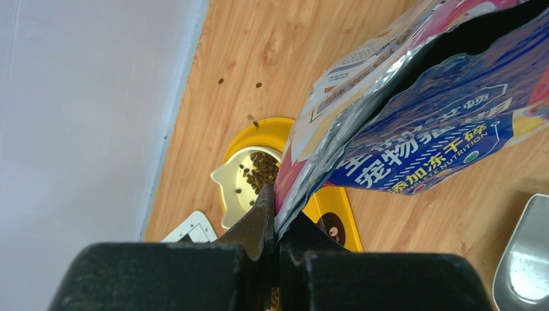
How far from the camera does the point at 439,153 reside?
17.2 centimetres

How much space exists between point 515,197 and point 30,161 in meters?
0.616

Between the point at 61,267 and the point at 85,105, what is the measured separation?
11.71 inches

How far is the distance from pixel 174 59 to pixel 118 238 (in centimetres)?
37.7

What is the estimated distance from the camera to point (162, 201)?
22.14 inches

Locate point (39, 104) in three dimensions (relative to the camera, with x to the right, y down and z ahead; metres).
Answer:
(-0.321, -0.072, 0.370)

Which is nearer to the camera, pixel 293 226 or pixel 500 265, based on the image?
pixel 293 226

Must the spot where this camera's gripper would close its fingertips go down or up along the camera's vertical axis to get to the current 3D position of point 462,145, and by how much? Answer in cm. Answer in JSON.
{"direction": "up", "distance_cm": 2.6}

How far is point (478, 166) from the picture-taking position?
1.040ft

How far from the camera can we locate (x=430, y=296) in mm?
31

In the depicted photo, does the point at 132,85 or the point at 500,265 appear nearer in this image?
the point at 500,265

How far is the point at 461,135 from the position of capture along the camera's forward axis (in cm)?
16.5

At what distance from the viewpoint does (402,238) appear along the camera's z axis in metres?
0.359

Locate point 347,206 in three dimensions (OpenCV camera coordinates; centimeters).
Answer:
(9.3, 6.6, 38.2)

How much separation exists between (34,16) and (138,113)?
0.626 feet

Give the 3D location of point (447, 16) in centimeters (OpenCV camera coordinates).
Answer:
(3.8, -3.2, 6.2)

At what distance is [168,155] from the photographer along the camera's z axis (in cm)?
54.9

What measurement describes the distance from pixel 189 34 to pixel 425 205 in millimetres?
476

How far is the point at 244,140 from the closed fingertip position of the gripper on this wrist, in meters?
0.281

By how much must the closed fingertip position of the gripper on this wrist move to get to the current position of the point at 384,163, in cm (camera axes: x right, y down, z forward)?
(6.3, -1.4, 1.3)

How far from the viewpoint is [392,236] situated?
0.364m

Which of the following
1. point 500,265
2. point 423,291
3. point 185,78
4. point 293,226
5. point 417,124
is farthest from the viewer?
point 185,78

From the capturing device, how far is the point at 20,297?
45.3 cm

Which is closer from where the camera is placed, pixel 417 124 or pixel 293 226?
pixel 293 226

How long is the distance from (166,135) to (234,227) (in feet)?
1.692

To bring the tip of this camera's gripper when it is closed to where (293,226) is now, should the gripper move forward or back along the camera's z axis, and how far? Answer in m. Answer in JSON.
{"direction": "back", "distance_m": 0.059}

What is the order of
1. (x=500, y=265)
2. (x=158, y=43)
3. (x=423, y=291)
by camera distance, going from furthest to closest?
(x=158, y=43), (x=500, y=265), (x=423, y=291)
